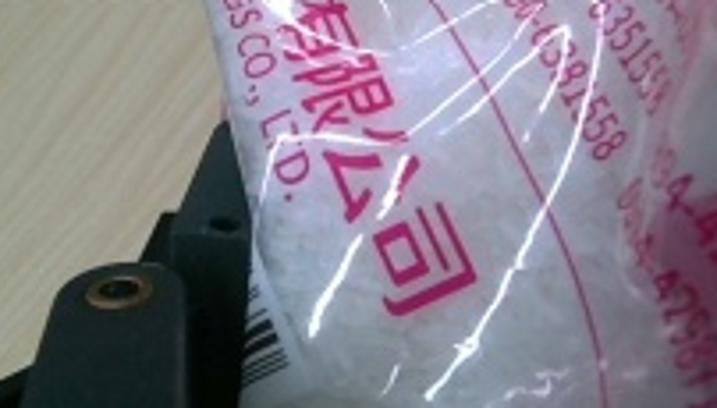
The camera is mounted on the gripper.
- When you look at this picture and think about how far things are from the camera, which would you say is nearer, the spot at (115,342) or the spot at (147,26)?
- In this photo, of the spot at (115,342) and the spot at (147,26), the one closer to the camera is the spot at (115,342).
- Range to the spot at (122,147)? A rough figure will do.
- The estimated depth of the spot at (122,147) from the camera is 24 centimeters.
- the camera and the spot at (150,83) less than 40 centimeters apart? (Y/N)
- Y
